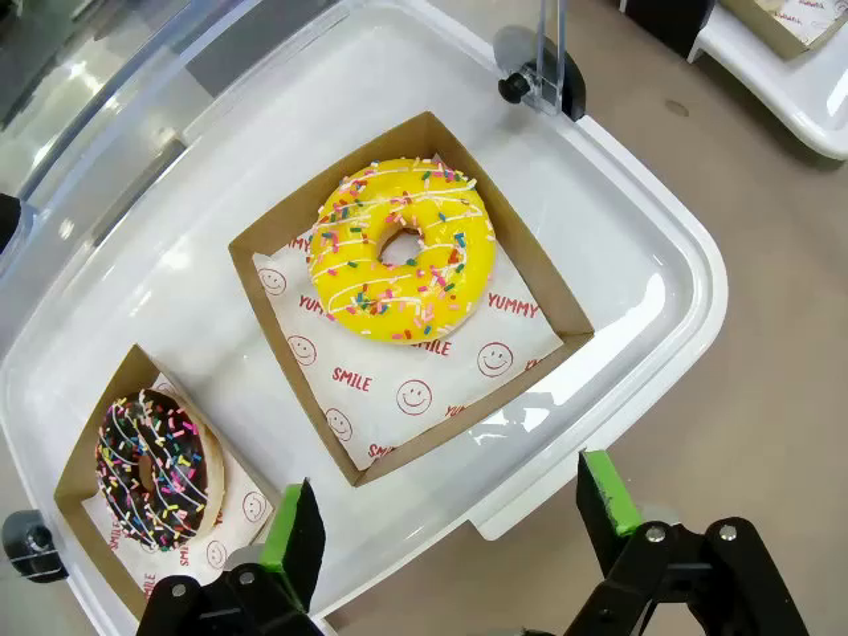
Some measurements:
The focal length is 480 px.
Operator: If x-coordinates increased from the right edge toward the left edge, would the yellow donut located at 407,304 have a lower x-coordinate than the sprinkled chocolate donut located at 160,464?
Robot: yes
Operator: If the sprinkled chocolate donut located at 160,464 tows the yellow donut located at 407,304 behind it, which way is the pair heading in the image, left or right?
Robot: left
